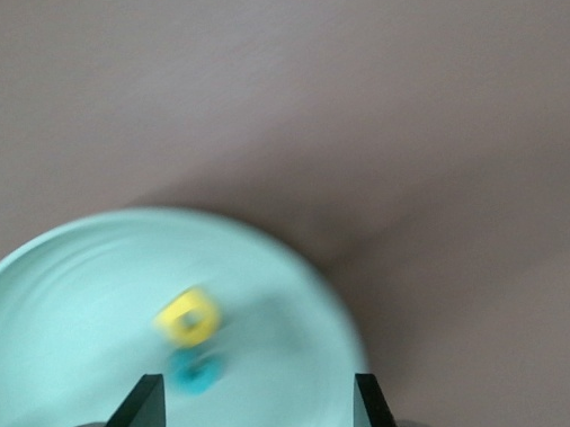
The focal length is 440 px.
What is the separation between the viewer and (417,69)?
0.207 meters

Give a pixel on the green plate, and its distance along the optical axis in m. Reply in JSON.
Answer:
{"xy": [24, 323], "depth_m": 0.206}

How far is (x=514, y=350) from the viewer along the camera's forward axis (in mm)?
239

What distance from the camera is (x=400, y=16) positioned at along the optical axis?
0.202 meters

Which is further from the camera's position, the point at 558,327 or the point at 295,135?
the point at 558,327

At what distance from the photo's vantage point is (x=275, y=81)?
0.204 meters

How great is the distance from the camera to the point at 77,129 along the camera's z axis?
0.664 ft

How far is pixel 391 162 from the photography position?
21.5 centimetres

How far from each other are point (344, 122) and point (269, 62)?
0.044 meters

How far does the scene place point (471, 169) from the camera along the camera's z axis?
0.715ft

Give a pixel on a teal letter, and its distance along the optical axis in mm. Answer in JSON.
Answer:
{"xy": [195, 370], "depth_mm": 220}

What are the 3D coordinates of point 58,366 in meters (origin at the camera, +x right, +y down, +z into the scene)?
(-0.114, 0.077, 0.215)

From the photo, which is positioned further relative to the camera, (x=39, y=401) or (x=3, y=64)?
(x=39, y=401)

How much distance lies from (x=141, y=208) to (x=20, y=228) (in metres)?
0.059

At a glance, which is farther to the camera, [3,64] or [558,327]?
[558,327]

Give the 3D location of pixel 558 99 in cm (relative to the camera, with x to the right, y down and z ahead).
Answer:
(13.4, -5.6, 21.4)

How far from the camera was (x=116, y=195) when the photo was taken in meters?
0.209

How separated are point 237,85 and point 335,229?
0.084m

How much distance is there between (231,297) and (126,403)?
89 millimetres
